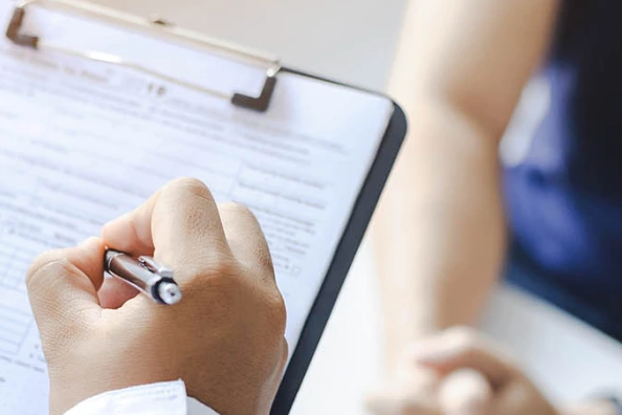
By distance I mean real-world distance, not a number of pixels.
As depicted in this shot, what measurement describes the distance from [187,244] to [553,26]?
19.9 inches

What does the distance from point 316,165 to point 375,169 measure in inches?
1.3

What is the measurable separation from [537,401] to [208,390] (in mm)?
313

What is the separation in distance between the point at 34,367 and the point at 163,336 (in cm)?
10

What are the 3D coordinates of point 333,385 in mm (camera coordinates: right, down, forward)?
(15, 120, 629)

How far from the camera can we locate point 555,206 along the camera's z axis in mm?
870

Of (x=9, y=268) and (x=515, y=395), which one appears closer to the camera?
(x=9, y=268)

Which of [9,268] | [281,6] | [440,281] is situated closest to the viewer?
[9,268]

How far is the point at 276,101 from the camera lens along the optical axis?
544 millimetres

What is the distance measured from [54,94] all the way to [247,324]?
0.71 ft

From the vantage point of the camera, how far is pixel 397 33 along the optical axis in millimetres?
1660

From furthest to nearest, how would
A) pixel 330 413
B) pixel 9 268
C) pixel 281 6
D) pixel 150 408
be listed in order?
pixel 281 6 > pixel 330 413 > pixel 9 268 > pixel 150 408

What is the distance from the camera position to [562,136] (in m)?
0.86

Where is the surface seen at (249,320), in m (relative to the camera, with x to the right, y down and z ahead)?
(-0.03, 0.05, 0.42)

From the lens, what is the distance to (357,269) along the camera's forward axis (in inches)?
27.6

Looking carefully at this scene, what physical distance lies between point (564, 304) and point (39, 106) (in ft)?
1.75

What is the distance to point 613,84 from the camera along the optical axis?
0.81 m

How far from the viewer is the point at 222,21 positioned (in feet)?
5.38

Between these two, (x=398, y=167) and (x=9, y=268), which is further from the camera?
(x=398, y=167)

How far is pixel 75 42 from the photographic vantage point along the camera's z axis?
0.57m

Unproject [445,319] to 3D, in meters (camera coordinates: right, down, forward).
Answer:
(0.10, 0.08, 0.71)

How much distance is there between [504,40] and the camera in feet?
2.62

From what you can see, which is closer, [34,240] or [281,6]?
[34,240]
